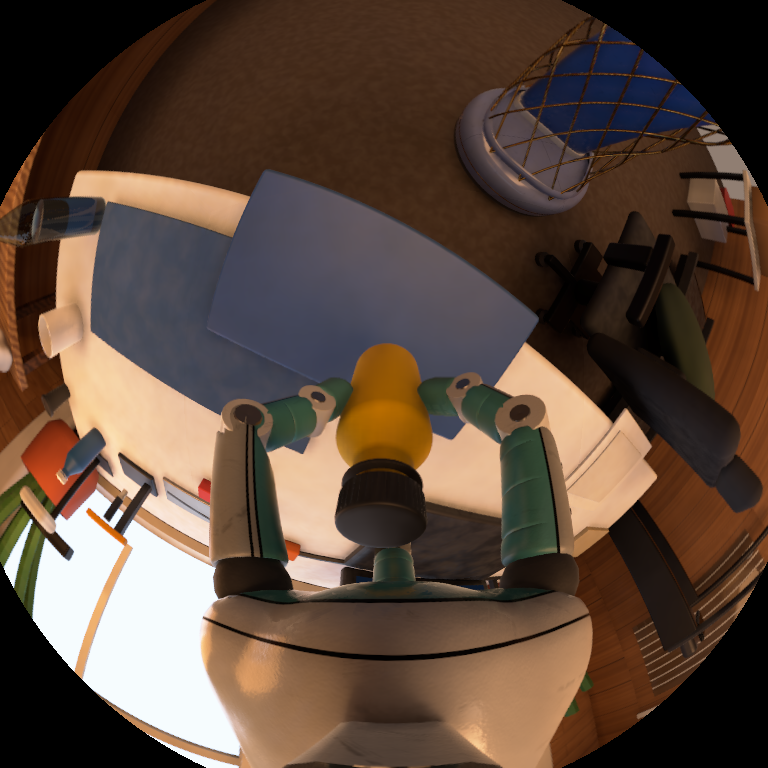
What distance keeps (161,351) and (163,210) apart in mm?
196

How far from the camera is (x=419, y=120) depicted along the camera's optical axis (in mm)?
609

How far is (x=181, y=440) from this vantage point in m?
0.349

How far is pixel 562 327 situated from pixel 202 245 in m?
1.216

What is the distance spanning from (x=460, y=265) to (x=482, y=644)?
0.245m

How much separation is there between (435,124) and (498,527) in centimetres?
133.6

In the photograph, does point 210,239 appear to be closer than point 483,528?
Yes

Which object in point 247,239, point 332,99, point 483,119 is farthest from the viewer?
point 332,99

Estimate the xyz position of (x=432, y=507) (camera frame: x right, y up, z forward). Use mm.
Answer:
(84, -213, 399)

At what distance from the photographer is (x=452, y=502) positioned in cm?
42.1

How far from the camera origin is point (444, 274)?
0.701 ft

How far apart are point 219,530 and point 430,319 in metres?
0.227

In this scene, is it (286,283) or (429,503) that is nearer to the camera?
(286,283)

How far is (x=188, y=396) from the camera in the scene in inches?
11.43

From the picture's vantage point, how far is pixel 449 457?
367 mm

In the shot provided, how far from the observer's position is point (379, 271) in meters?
0.212

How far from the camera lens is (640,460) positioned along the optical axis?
42.5 cm

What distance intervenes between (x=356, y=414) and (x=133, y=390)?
1.589ft

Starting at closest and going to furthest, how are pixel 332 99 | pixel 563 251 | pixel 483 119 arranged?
pixel 483 119
pixel 332 99
pixel 563 251

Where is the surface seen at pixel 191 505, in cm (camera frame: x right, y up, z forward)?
(-44.8, -28.3, 42.7)

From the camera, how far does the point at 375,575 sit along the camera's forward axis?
0.093 metres

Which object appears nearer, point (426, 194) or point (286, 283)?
point (286, 283)

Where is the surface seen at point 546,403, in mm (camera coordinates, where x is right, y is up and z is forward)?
(245, -29, 330)
